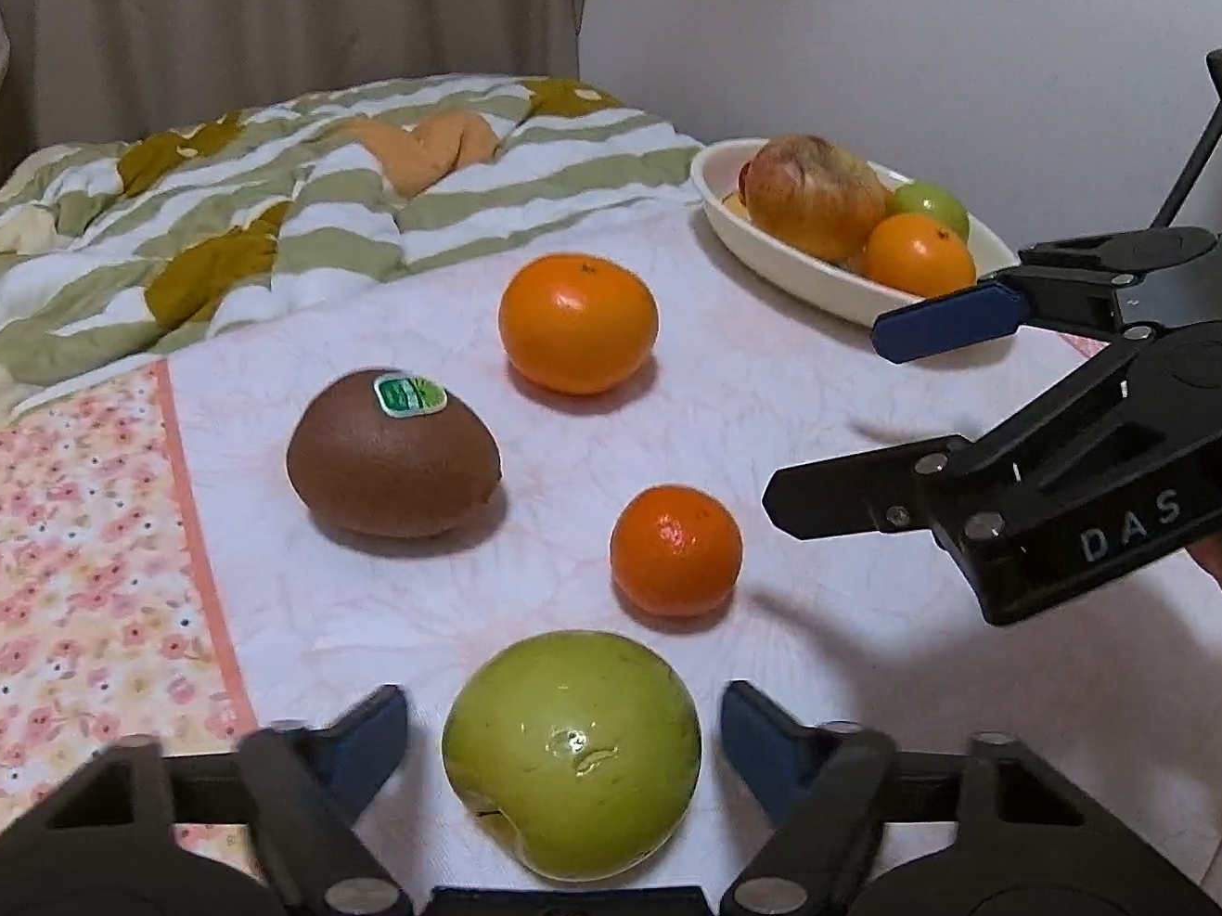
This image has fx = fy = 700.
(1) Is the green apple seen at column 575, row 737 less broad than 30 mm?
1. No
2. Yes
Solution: 1. No
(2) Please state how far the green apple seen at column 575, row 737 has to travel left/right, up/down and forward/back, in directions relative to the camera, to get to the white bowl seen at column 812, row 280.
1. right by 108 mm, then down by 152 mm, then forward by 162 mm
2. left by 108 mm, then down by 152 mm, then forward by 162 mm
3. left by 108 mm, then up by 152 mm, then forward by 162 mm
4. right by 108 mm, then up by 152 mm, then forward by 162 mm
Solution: 4. right by 108 mm, then up by 152 mm, then forward by 162 mm
